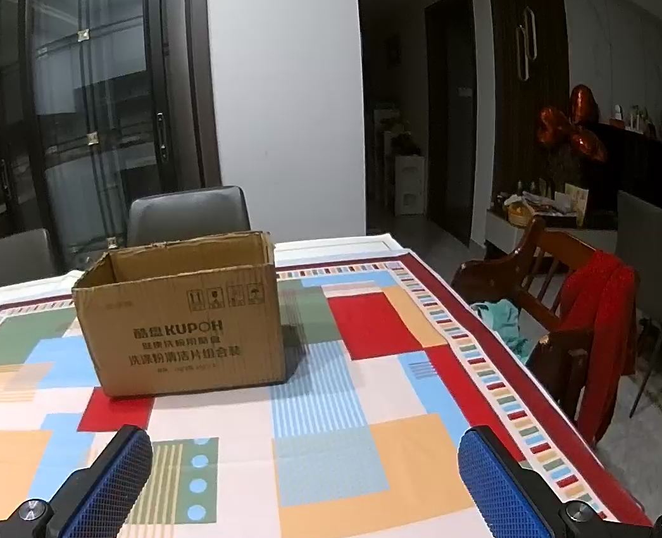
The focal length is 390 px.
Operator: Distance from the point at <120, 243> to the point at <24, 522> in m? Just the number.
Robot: 1.88
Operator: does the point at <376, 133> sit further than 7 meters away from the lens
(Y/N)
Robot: N
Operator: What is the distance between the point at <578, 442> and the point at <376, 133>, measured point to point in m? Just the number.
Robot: 3.80
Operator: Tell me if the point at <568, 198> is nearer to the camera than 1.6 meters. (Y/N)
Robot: N
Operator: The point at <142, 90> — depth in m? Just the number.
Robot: 1.42
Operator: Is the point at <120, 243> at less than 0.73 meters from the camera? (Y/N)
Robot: N
